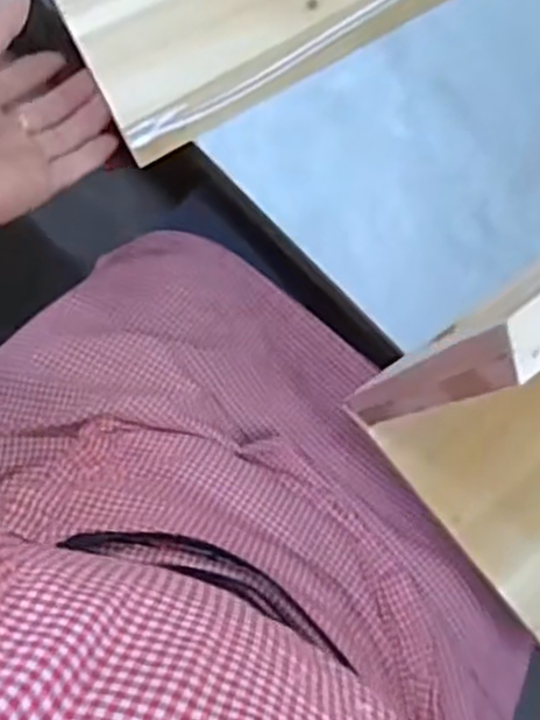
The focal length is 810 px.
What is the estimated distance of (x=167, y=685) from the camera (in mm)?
202

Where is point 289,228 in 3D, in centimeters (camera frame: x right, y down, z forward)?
(1.1, -7.3, 44.9)

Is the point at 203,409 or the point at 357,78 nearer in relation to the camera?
the point at 357,78

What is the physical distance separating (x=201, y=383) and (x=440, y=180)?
20.3 cm

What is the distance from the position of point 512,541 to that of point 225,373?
0.218 metres

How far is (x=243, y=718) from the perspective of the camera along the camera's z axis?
0.669ft

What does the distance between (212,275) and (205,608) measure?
0.362 meters

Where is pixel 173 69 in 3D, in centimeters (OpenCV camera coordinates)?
(-5.3, -16.0, 44.0)

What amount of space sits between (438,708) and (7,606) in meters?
0.371

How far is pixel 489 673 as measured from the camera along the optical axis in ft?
1.800

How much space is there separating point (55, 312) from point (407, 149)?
0.799 ft

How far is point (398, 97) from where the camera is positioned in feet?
1.523

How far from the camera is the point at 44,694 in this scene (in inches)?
7.30

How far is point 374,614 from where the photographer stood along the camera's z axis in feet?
1.630

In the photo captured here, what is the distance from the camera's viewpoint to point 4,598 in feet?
0.694

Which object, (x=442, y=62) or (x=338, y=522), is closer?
(x=442, y=62)

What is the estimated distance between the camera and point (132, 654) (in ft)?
0.689

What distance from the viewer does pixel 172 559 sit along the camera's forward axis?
0.407 m

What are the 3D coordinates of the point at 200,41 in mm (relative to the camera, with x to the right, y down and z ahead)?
(-38, -177, 443)

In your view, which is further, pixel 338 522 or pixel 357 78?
pixel 338 522

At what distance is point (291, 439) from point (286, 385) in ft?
0.128
